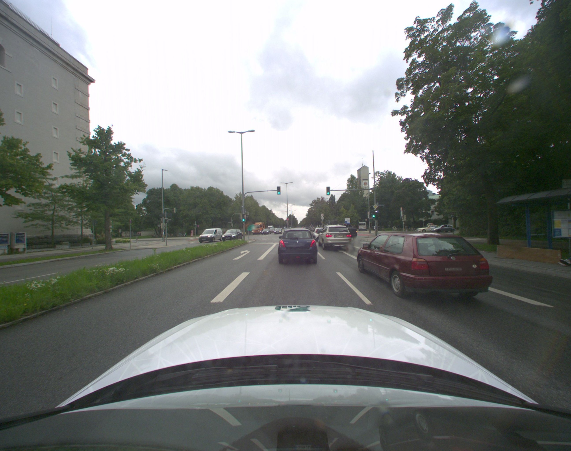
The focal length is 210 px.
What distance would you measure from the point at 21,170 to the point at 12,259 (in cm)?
667

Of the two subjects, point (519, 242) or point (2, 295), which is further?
point (519, 242)

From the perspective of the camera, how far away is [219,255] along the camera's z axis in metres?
12.1

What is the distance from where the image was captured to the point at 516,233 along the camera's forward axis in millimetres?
16418

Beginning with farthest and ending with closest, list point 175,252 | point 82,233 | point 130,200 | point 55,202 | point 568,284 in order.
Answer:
point 82,233
point 55,202
point 130,200
point 175,252
point 568,284

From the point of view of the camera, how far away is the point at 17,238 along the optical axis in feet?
54.6

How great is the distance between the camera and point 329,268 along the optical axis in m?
7.89

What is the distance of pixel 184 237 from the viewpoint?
5498 centimetres

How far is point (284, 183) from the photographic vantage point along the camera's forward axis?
53.9 meters

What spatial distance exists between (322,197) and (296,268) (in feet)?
223

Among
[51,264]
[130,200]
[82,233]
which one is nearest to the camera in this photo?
[51,264]

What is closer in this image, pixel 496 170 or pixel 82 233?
pixel 496 170

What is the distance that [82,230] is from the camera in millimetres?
27154

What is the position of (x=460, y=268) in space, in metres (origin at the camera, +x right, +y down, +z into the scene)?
(3.15, 0.81, 3.93)

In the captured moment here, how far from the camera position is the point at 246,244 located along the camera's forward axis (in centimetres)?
1945

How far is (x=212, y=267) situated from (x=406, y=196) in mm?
54541

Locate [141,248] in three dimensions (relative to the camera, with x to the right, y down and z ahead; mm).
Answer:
(-14536, 2391, 20945)

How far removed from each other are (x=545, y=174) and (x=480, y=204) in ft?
15.0

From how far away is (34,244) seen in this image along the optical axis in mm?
21529

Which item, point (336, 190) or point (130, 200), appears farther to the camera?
point (336, 190)

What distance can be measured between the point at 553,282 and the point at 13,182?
72.9 ft

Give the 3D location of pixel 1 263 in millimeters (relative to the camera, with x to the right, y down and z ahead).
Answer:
(-16330, 2186, 12101)

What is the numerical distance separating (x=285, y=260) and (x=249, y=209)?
191 ft
